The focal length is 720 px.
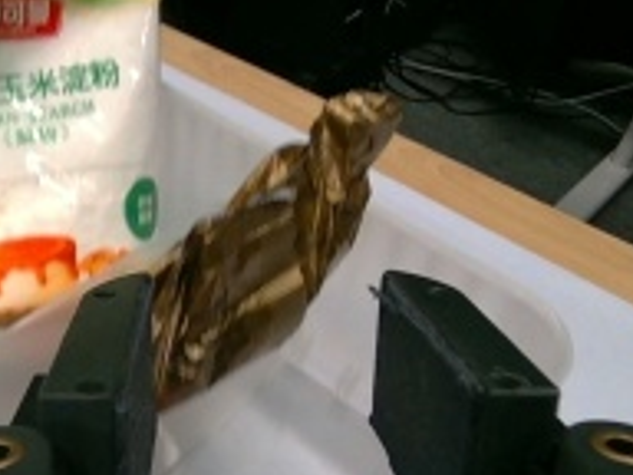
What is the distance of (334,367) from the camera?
0.997 ft

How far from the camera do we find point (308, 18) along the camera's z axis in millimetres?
1703

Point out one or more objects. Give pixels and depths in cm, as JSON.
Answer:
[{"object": "brown packet", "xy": [275, 232], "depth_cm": 14.5}]

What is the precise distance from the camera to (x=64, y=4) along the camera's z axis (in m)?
0.27

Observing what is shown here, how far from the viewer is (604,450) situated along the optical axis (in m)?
0.07

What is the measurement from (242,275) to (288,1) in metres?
1.65

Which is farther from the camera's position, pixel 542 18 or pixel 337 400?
pixel 542 18

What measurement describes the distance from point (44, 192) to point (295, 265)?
5.75 inches

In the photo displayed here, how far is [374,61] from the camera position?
6.267 feet

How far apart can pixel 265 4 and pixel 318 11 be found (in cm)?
13.4

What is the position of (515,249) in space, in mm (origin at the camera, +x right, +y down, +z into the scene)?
(103, 7, 400)

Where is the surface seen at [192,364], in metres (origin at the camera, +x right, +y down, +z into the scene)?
(-0.024, 0.024, 0.134)

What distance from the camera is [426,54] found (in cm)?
203.3

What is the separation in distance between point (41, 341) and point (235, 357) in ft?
0.39

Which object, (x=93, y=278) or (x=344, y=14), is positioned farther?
(x=344, y=14)

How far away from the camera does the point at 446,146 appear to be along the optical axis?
1.72 meters

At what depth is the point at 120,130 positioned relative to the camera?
276mm

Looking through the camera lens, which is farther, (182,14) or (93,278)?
(182,14)
